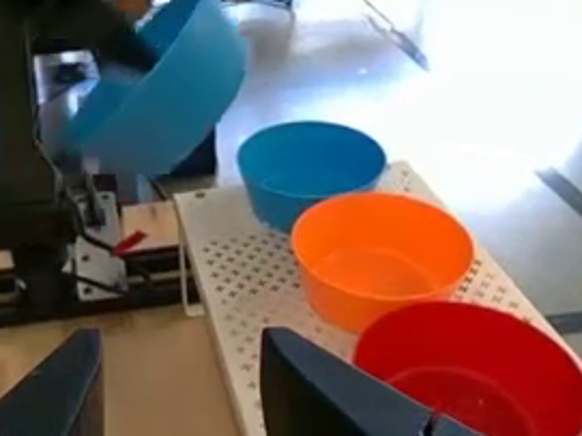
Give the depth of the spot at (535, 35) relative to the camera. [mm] About 3590 mm.
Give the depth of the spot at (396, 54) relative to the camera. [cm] About 340.6 cm.
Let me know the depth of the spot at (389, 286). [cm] About 52.0 cm.
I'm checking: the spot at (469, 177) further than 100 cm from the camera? Yes.
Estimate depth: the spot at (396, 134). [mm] About 2762 mm.
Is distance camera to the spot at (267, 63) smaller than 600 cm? Yes.
